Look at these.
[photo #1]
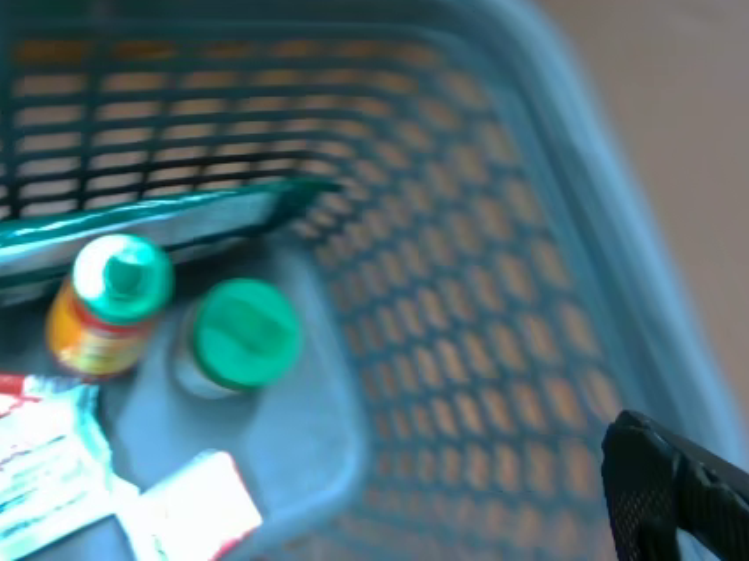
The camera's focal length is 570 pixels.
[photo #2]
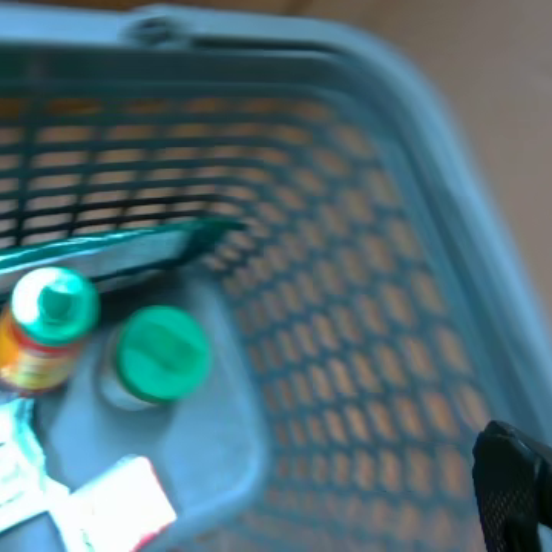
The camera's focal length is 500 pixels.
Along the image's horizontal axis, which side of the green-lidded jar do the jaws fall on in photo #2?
Right

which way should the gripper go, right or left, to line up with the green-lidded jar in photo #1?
Left

